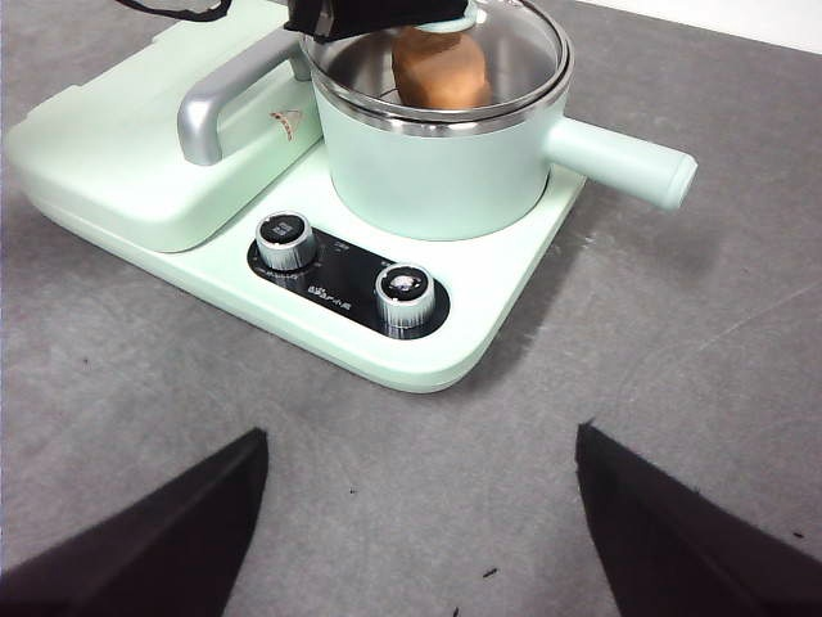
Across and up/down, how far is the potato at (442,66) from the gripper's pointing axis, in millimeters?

12 to the right / 80 up

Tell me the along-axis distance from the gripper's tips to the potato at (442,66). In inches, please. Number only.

10.5

